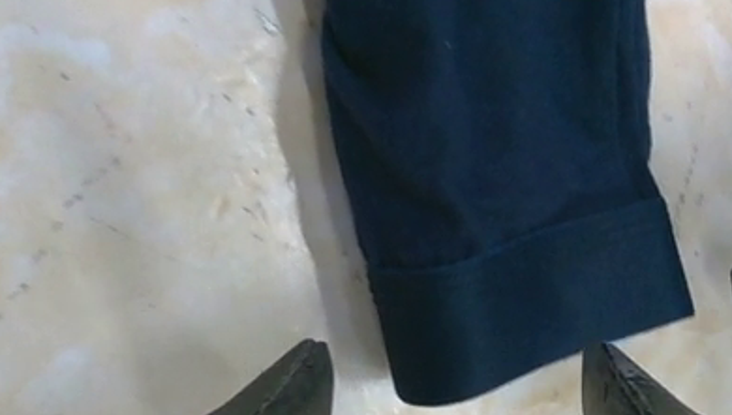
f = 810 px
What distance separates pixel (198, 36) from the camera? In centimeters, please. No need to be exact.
17 cm
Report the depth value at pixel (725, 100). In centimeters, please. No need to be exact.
24 cm
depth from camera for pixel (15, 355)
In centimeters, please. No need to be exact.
16 cm
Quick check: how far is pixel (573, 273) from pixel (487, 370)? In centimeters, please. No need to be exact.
3 cm
